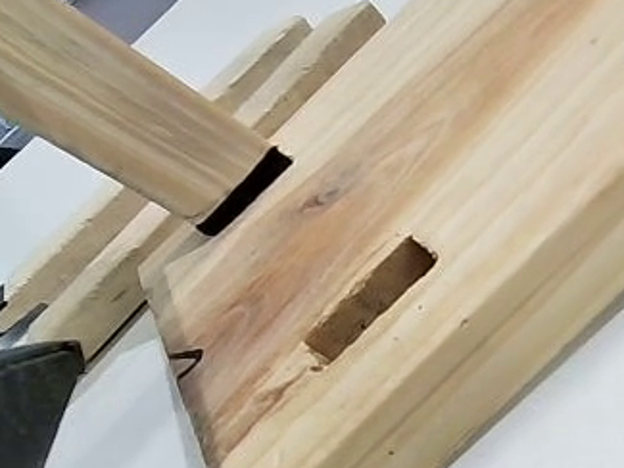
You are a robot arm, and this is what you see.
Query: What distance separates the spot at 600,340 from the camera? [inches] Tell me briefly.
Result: In camera coordinates, the spot at 600,340 has a depth of 4.3 in.
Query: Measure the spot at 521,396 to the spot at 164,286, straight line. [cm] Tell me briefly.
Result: The estimated distance from the spot at 164,286 to the spot at 521,396 is 12.7 cm.
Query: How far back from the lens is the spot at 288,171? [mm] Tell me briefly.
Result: The spot at 288,171 is at a depth of 203 mm.
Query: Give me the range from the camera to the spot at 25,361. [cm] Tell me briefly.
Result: The depth of the spot at 25,361 is 8.5 cm.
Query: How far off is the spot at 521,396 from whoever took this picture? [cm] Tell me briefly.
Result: In this image, the depth of the spot at 521,396 is roughly 11.2 cm.
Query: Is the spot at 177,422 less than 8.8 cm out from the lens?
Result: no
